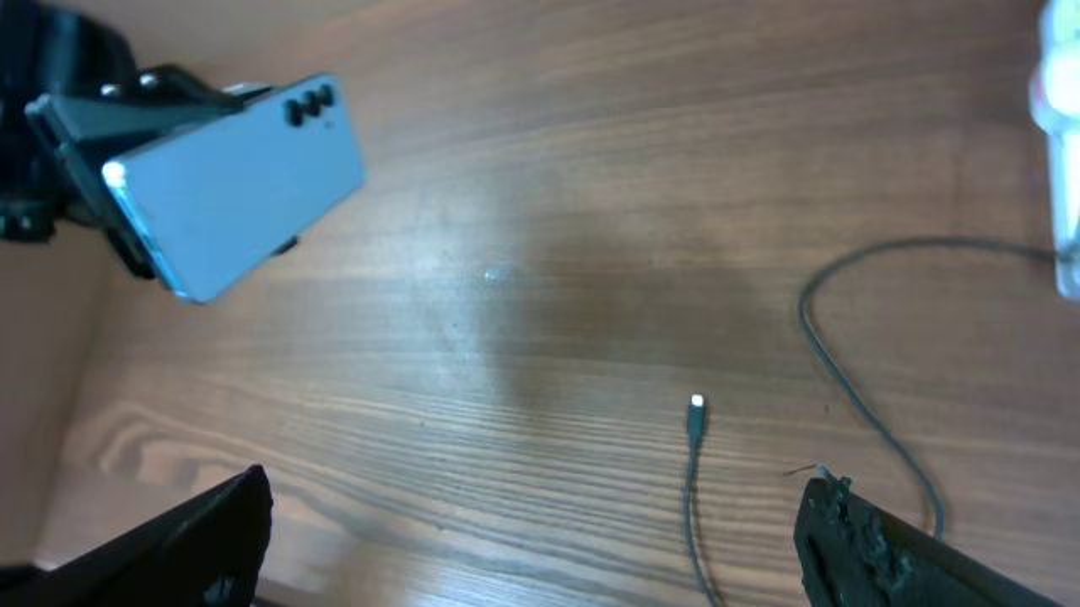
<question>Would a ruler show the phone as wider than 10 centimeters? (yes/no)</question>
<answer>No.</answer>
